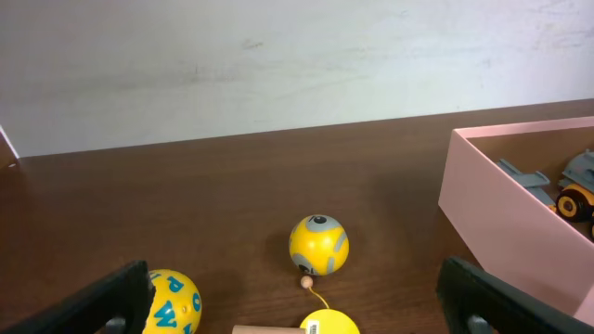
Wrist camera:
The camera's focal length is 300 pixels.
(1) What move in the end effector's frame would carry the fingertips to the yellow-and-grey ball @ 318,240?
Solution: Right by 1.8 centimeters, down by 10.4 centimeters, forward by 14.1 centimeters.
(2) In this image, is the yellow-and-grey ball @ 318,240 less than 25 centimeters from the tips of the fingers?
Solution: Yep.
